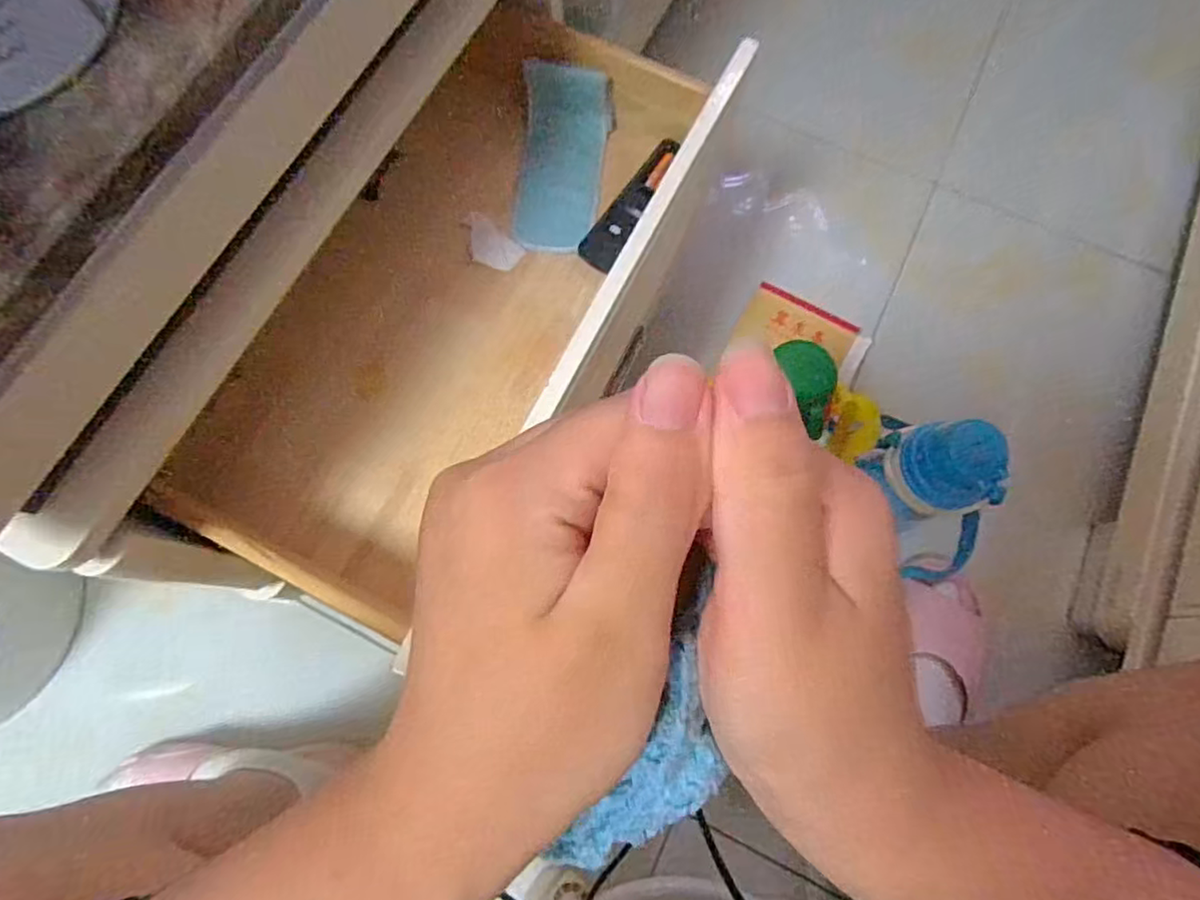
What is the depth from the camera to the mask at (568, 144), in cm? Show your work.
Edge pixels: (569, 63), (555, 252)
True size across the line of sight ~ 17.6 cm
Apparent size = sqrt((569 - 555)**2 + (252 - 63)**2) = 190 px
Focal length ~ 630 px
Distance from the camera = focal length * true size / apparent size = 630 * 17.6 / 190 = 58.4 cm
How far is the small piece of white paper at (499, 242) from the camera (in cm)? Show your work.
Edge pixels: (465, 220), (519, 263)
True size across the line of sight ~ 6.3 cm
Apparent size = sqrt((519 - 465)**2 + (263 - 220)**2) = 69 px
Distance from the camera = focal length * true size / apparent size = 630 * 6.3 / 69 = 57.5 cm
